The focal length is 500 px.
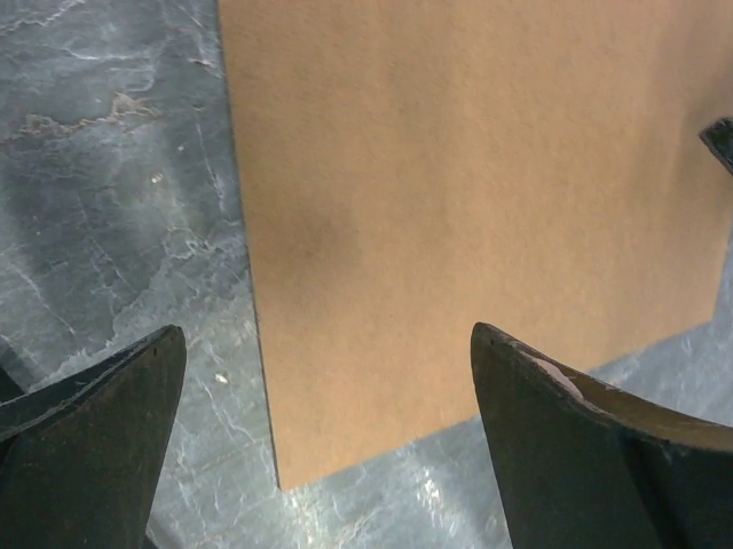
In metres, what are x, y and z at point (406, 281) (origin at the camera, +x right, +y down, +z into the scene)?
(0.016, 0.003, 0.207)

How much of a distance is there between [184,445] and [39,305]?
0.235ft

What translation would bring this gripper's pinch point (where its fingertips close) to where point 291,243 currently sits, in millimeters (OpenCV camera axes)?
(-14, -30, 27)

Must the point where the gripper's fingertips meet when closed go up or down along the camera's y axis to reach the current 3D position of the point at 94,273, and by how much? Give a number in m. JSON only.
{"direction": "up", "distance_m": 0.019}

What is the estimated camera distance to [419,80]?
18.3 cm

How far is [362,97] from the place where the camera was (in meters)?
0.17

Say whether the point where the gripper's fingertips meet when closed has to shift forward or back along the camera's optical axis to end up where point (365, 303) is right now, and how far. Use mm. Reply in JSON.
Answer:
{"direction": "forward", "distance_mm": 51}

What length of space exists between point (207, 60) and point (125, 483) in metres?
0.12

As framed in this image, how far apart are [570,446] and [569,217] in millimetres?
177

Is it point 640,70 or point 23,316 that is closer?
point 23,316

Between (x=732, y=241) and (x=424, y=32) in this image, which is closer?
(x=424, y=32)

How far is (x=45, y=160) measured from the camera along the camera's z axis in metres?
0.13

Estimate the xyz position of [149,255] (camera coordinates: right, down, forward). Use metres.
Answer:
(-0.069, -0.006, 0.152)

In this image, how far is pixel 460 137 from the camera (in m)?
0.20

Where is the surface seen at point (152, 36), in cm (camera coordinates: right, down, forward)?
(-6.1, -6.8, 13.6)

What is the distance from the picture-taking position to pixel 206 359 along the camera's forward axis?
172 mm

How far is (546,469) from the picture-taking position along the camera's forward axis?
0.10 metres

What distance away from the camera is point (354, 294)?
19.6 centimetres

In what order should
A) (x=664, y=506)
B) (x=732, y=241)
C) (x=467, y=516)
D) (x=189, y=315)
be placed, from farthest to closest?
(x=732, y=241) → (x=467, y=516) → (x=189, y=315) → (x=664, y=506)

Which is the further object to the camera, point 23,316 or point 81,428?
point 23,316

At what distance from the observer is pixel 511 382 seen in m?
0.12

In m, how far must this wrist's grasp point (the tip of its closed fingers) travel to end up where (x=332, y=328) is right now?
0.05

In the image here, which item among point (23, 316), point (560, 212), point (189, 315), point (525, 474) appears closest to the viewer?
point (525, 474)

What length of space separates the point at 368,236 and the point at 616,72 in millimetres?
144

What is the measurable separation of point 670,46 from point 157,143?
0.795 feet

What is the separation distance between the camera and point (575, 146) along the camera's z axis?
23.3 centimetres

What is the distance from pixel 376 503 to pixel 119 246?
0.17 meters
